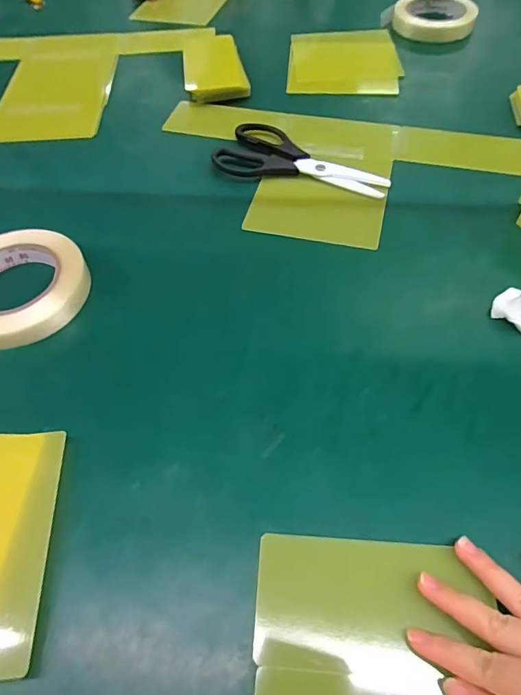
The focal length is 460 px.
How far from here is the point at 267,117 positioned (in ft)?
1.79

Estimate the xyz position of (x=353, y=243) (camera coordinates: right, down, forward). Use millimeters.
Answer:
(88, -98, 433)

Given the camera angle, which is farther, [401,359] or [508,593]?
[401,359]

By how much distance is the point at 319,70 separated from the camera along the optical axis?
1.999 feet

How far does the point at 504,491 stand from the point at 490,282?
0.612ft

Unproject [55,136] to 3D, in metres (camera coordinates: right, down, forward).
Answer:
(-0.244, -0.251, 0.543)

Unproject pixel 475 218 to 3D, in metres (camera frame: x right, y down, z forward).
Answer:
(0.210, -0.125, 0.447)

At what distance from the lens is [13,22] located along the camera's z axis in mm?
753

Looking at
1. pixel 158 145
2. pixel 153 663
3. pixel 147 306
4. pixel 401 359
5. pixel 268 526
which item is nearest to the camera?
pixel 153 663

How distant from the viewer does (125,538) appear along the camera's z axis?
288 millimetres

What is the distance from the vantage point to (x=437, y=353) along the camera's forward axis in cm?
35.9

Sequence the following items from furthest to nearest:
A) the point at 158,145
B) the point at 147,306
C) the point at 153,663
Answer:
the point at 158,145 → the point at 147,306 → the point at 153,663

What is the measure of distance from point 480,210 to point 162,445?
376 mm

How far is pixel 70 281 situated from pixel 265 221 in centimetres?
19.1

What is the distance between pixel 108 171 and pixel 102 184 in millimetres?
24

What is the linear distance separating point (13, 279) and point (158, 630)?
32.6 centimetres

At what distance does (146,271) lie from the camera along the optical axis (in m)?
0.43

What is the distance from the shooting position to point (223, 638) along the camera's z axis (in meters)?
0.26

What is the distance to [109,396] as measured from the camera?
14.18 inches

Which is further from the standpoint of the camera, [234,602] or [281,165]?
[281,165]

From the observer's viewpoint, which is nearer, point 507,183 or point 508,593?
point 508,593

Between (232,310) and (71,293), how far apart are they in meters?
0.14

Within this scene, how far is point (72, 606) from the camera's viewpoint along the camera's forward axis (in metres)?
0.27
